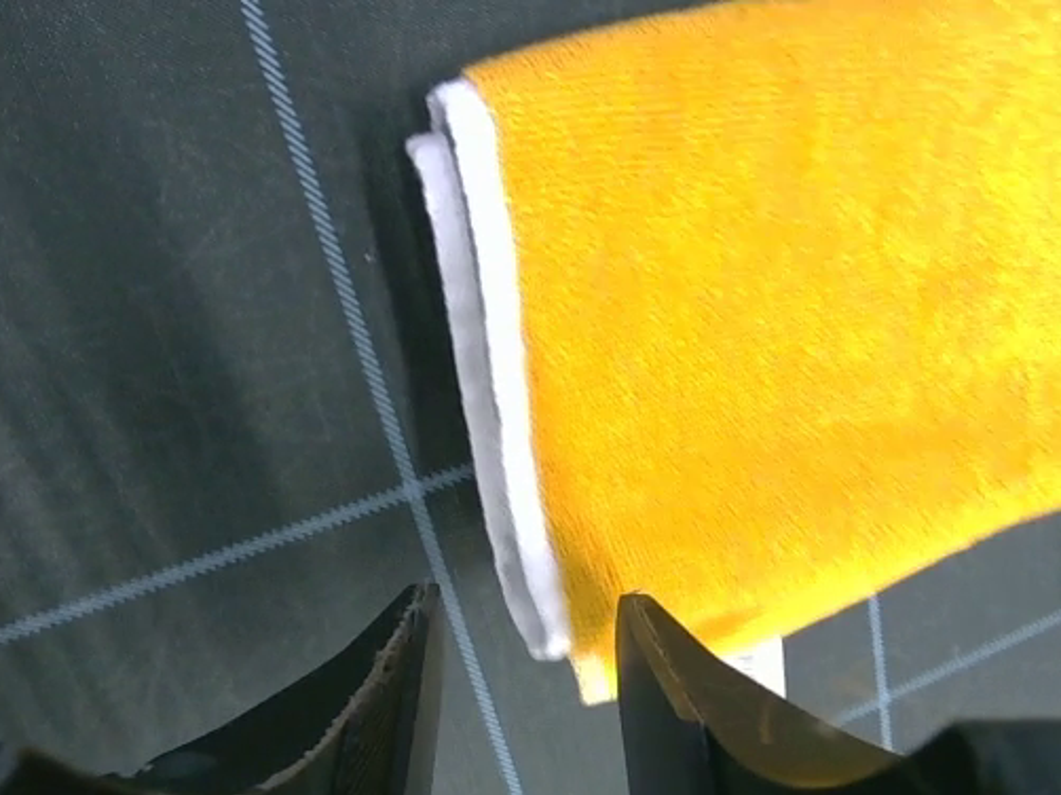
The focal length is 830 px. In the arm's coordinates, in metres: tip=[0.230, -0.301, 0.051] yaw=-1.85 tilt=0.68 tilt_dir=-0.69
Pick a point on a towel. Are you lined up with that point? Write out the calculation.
Towel: at (833, 290)
Where the gripper would land, going straight down: (506, 587)
Error right in the image ≈ 0.070 m
Error up in the image ≈ 0.056 m
Image right, in the arm's axes = (cos(yaw), sin(yaw)) = (cos(-1.85), sin(-1.85)) = (-0.276, -0.961)
Image up, in the arm's axes = (-sin(yaw), cos(yaw)) = (0.961, -0.276)
Move = error right × image right + error up × image up = 0.070 × (-0.276, -0.961) + 0.056 × (0.961, -0.276) = (0.034, -0.083) m
Target = tip + move = (0.230, -0.301) + (0.034, -0.083) = (0.264, -0.384) m
Length of the move = √(0.034² + (-0.083)²) = 0.090 m
Lined up (within 0.02 m)? 0.090 ≥ 0.02, so no
